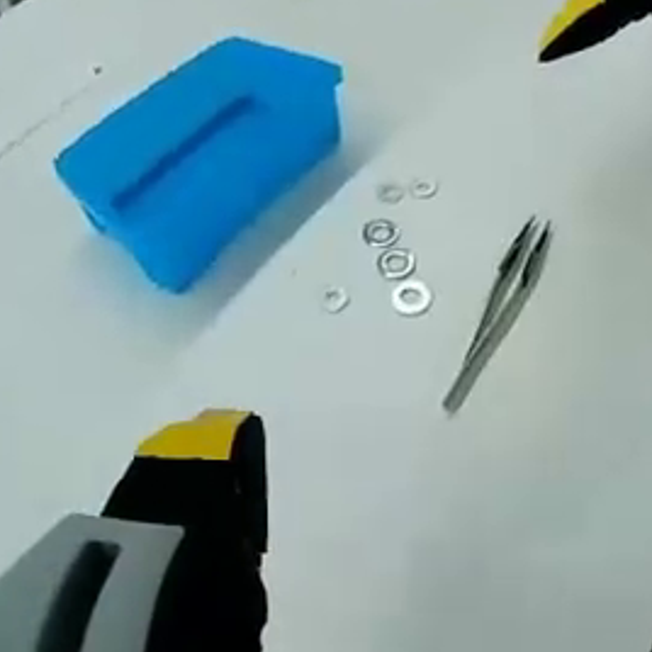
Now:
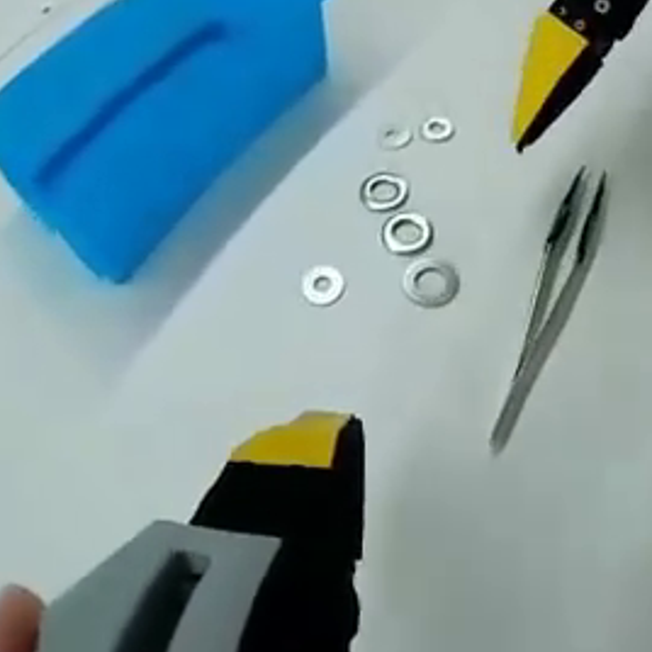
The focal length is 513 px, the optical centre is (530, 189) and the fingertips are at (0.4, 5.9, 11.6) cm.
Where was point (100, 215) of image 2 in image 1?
[165, 240]
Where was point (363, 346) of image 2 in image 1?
[360, 344]
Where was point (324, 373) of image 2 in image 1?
[330, 364]
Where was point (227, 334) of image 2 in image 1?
[261, 331]
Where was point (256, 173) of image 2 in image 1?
[284, 216]
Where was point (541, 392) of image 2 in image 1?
[486, 380]
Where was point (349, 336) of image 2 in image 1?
[350, 336]
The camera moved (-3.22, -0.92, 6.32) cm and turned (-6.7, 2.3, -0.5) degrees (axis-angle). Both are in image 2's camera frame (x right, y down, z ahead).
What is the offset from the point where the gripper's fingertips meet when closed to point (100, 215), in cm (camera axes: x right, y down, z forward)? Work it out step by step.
Match in image 1: (165, 240)
Lens distortion: too large to triangulate
Estimated depth ~ 13.3 cm
Right of the camera ~ -15.1 cm
Down from the camera ~ 0.9 cm
Offset = (right, down, depth) - fingertips = (-15.1, 0.9, 13.3) - (0.4, 5.9, 11.6) = (-15.5, -5.0, 1.7) cm
Between the fingers? no
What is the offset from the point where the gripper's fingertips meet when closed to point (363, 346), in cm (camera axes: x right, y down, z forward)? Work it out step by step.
Match in image 1: (360, 344)
Lens distortion: large, but it has little effect on this depth
Without the rotation = (360, 344) rotated by (6.7, -2.3, 0.5) degrees = (341, 281)
Shift in y = 281 - 346 = -65 px
Pixels from centre = 281 - 189 = 92 px
Depth = (focal length * move down - pixels from centre * move ahead) / shift = (513 * (-0.92) - 92 * 6.32) / (-65) = (-471.96 - 581.44) / (-65) = -1053.4 / (-65) = 16.2 cm
Right of the camera ~ -5.7 cm
Down from the camera ~ 5.3 cm
Offset = (right, down, depth) - fingertips = (-5.7, 5.3, 16.2) - (0.4, 5.9, 11.6) = (-6.1, -0.6, 4.6) cm
Between the fingers? no
